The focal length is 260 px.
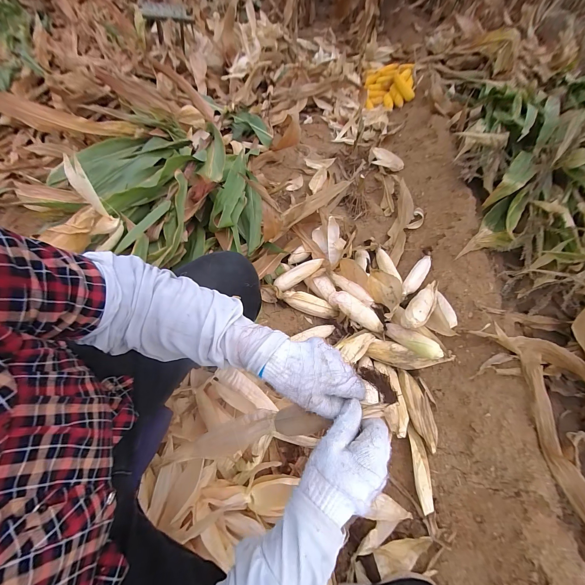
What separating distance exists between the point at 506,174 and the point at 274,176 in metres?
0.965

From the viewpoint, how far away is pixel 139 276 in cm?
33.9

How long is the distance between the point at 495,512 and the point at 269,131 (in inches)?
60.64

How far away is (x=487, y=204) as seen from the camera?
1013 millimetres

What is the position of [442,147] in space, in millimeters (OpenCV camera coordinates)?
(711, -689, 1243)

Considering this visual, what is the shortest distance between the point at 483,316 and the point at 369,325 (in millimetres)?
340

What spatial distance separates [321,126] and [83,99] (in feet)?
3.897

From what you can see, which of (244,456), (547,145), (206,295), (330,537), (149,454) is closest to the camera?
(330,537)

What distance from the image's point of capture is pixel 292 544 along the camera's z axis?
0.252 meters

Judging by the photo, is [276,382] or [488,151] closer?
[276,382]

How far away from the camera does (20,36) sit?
1555 mm

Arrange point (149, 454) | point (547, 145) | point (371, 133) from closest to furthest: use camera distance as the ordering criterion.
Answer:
point (149, 454), point (547, 145), point (371, 133)

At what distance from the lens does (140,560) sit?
0.326m

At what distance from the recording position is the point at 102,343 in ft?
1.071

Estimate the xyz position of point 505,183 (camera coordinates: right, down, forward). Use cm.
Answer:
(77.5, -39.8, 95.6)

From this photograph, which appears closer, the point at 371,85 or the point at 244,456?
the point at 244,456

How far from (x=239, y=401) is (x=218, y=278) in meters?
0.368

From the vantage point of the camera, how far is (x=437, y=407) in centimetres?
75.1

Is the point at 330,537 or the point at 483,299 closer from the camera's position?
the point at 330,537

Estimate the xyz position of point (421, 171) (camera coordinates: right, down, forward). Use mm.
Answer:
(612, -573, 1244)

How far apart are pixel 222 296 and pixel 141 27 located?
265.2cm

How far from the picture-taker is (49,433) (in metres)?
0.219

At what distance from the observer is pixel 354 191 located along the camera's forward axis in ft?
3.839
